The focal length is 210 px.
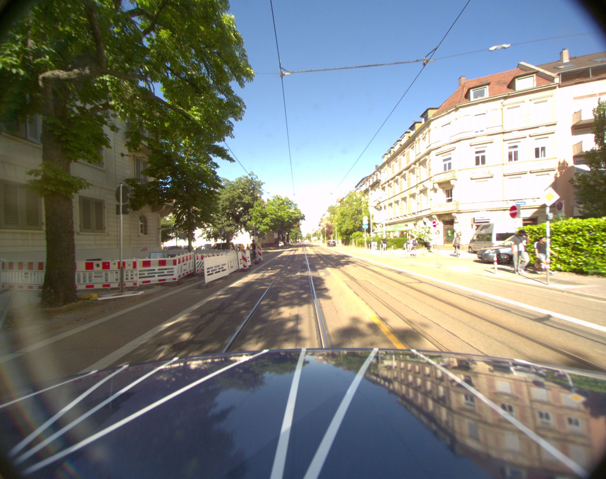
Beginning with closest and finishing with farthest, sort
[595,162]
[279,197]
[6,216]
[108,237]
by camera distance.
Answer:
[6,216] → [108,237] → [595,162] → [279,197]

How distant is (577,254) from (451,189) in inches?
763

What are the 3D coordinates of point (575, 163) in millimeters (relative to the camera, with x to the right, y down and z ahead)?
(25213, -7245, 19776)

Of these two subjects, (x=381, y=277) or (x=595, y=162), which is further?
(x=595, y=162)

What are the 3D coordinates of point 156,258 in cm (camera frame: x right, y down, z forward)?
(-1043, 119, 1498)

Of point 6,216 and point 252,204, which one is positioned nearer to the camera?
point 6,216

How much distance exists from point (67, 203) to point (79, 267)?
2543 millimetres

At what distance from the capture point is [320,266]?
1390 cm

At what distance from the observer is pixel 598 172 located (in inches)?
630

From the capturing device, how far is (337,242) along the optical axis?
62.4 m

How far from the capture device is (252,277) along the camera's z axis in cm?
1028

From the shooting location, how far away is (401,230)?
28648mm

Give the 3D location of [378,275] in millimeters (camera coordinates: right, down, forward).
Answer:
(3501, 1573, 9996)

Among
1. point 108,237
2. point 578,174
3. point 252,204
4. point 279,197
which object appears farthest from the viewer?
point 279,197

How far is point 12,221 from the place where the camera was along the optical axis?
7575 mm

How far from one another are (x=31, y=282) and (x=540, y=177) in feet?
116

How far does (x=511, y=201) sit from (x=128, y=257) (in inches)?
1284

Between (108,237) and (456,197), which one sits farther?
(456,197)

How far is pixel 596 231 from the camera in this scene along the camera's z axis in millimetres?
7080

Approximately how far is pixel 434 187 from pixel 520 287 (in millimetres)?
21375

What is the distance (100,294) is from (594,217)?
98.7ft

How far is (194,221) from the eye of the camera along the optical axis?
37.2ft

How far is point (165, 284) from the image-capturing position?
27.2 ft
